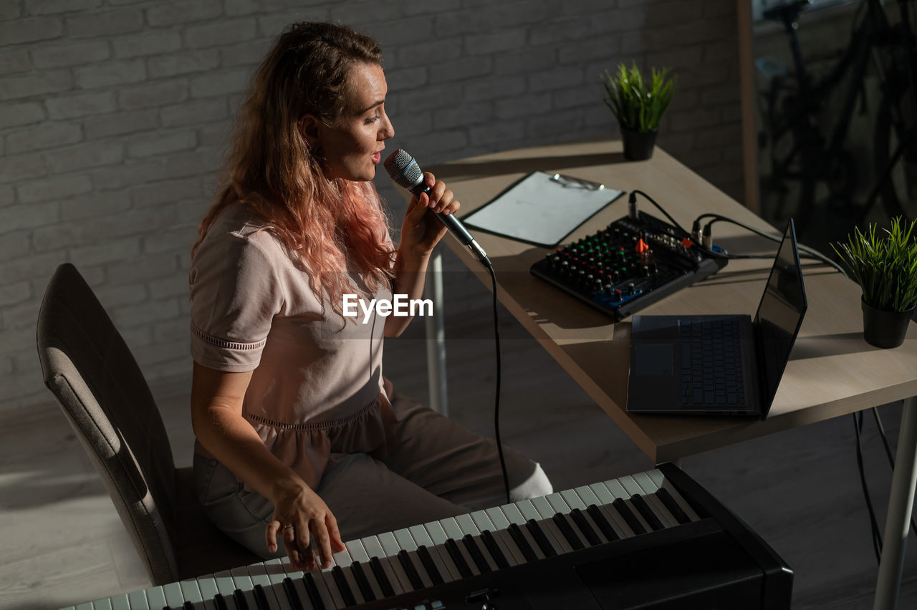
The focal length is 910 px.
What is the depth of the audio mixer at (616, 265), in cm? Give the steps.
Endpoints: (531, 272), (726, 261)
True size ≈ 37.1 cm
Size in pixels = sqrt((726 - 531)^2 + (272 - 261)^2) = 195 px
Depth = focal length * true size / size in pixels = 910 * 37.1 / 195 = 173.1 cm
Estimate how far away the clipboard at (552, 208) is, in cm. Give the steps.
Endpoints: (462, 220), (622, 191)
True size ≈ 35.9 cm
Size in pixels = sqrt((622 - 462)^2 + (220 - 191)^2) = 163 px
Depth = focal length * true size / size in pixels = 910 * 35.9 / 163 = 200.4 cm
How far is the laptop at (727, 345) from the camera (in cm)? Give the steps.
Endpoints: (790, 221), (629, 412)
True size ≈ 39.9 cm
Size in pixels = sqrt((790 - 629)^2 + (412 - 221)^2) = 250 px
Depth = focal length * true size / size in pixels = 910 * 39.9 / 250 = 145.2 cm
